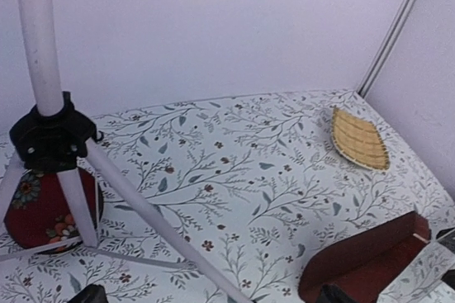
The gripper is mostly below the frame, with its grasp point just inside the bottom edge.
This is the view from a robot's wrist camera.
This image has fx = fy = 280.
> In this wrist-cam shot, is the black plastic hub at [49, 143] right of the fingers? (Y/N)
N
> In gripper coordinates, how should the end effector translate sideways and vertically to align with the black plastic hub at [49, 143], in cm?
left by 10.7 cm, up by 2.6 cm
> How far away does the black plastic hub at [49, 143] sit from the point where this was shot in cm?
approx. 16.5 cm
